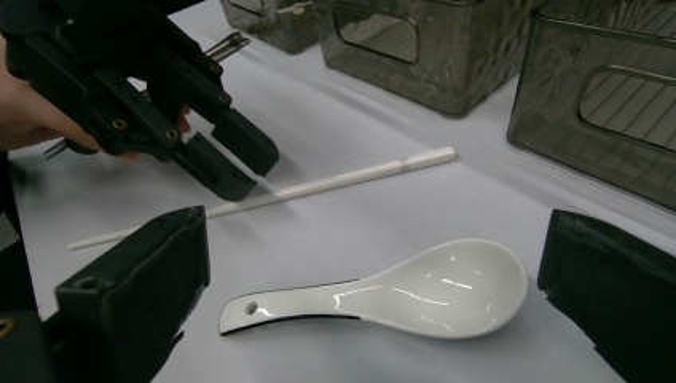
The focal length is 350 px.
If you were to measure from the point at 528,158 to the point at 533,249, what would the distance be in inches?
2.41

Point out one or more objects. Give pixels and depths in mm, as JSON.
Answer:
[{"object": "spoon", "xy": [431, 294], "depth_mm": 146}]

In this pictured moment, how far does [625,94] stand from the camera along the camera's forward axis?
0.222 m

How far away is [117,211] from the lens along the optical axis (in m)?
0.238

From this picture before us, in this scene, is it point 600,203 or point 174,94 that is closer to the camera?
point 600,203

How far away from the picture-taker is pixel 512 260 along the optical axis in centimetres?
13.6

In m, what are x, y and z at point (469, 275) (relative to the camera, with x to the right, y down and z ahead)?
(0.055, 0.035, 0.143)

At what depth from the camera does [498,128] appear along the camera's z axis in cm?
21.8

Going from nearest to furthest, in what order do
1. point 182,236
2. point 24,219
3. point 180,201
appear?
1. point 182,236
2. point 180,201
3. point 24,219

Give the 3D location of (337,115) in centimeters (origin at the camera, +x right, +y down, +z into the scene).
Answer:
(0.0, -5.7, 26.2)

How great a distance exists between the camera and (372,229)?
0.609ft

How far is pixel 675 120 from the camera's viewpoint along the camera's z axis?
20.1cm

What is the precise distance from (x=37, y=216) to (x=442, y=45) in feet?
1.003

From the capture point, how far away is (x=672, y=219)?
0.155 m

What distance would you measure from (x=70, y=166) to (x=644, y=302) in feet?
1.187

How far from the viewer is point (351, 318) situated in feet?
0.477

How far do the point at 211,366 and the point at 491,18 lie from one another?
0.238 meters

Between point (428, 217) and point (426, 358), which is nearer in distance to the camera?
point (426, 358)
